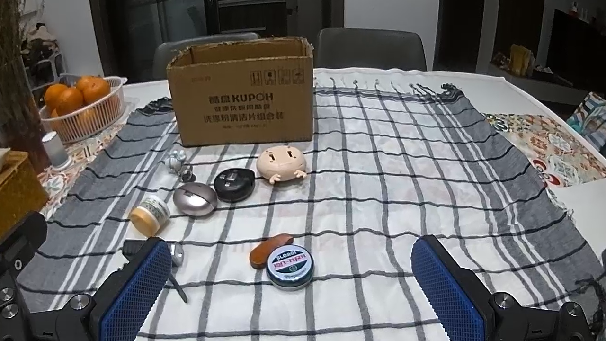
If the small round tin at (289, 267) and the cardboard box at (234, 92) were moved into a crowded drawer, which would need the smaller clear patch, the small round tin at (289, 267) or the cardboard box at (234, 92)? The small round tin
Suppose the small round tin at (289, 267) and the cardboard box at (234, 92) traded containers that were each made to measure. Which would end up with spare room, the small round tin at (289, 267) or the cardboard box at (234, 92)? The small round tin
